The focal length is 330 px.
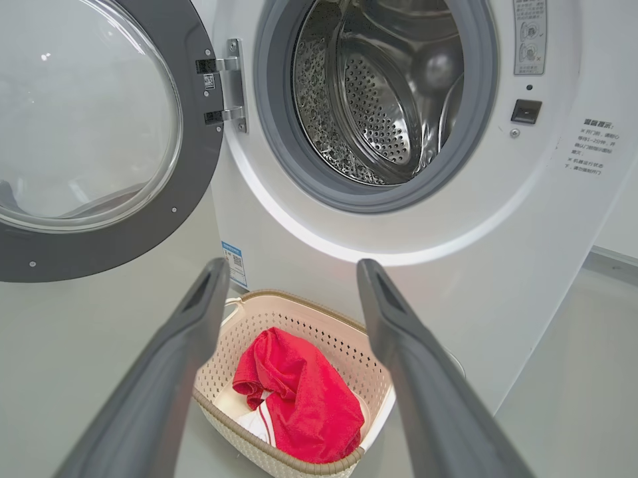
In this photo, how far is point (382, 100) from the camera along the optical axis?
799 mm

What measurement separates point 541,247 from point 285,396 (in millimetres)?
365

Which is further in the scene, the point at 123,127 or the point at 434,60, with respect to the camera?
the point at 434,60

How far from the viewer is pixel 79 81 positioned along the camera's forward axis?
1.104ft

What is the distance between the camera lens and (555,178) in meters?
0.334

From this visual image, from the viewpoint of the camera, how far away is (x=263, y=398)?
475mm

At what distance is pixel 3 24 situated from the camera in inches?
10.91

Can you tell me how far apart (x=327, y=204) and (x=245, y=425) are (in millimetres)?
349

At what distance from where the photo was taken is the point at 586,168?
1.045 feet

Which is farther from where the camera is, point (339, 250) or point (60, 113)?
point (339, 250)

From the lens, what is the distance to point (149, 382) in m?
0.060

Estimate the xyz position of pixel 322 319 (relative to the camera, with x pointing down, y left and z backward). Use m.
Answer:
(0.131, -0.005, -0.532)

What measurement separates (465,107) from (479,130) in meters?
0.028

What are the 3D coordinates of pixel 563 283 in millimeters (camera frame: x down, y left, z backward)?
(47, -257, -368)

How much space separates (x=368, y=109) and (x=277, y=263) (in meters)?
0.459

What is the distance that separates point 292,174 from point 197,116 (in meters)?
0.164

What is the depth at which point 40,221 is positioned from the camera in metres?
0.345

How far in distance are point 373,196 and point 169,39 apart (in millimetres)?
335

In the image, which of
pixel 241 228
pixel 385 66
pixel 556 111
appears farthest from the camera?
pixel 385 66

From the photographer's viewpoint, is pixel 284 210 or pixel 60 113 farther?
pixel 284 210

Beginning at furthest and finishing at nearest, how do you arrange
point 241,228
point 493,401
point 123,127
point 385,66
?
point 385,66, point 241,228, point 493,401, point 123,127

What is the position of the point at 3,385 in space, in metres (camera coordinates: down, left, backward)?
(0.269, 0.580, -0.505)

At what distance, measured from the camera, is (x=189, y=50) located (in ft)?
1.436
